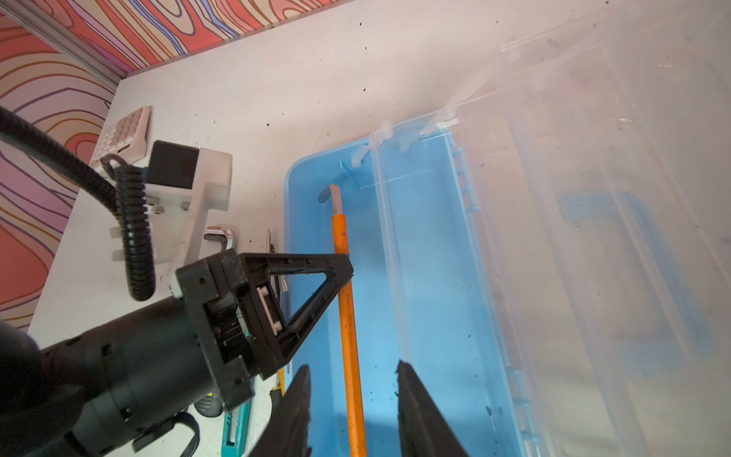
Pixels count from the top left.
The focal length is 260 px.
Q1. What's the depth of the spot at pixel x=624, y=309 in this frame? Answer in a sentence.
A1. That's 0.213 m.

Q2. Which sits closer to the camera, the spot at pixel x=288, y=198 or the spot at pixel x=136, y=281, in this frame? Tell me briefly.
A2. the spot at pixel x=136, y=281

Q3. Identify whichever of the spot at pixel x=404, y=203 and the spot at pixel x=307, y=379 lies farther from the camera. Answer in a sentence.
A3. The spot at pixel x=404, y=203, it's more distant.

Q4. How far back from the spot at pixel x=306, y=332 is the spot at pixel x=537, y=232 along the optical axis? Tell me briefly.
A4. Looks like 0.085 m.

